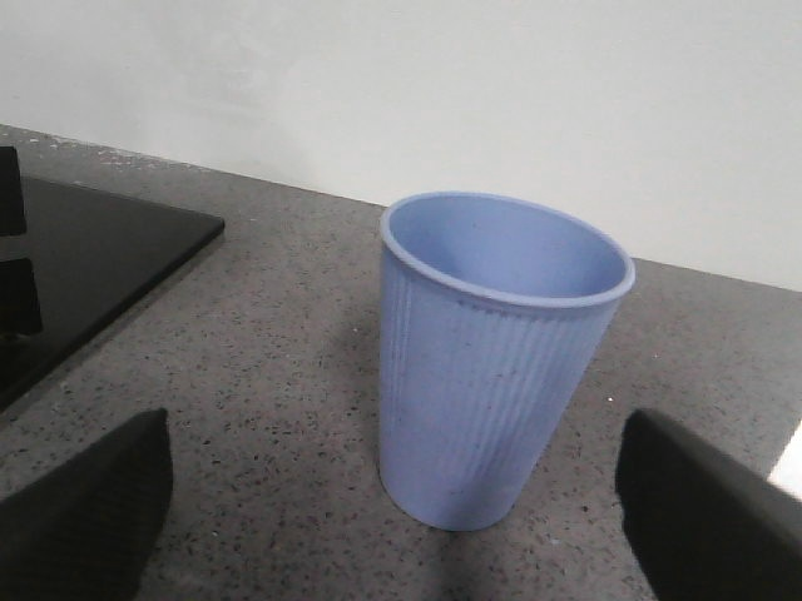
Question: How wide does the hand have to open to take the pale blue cup?
[1] 1.7 inches
[2] 2.6 inches
[3] 1.2 inches
[4] 3.8 inches
Answer: 2

Question: What would the pale blue cup measure tip to tip?
[1] 4.5 inches
[2] 21.7 inches
[3] 12.8 inches
[4] 7.6 inches
Answer: 1

Question: distance camera the pale blue cup
[1] 6.6 inches
[2] 3.5 inches
Answer: 1

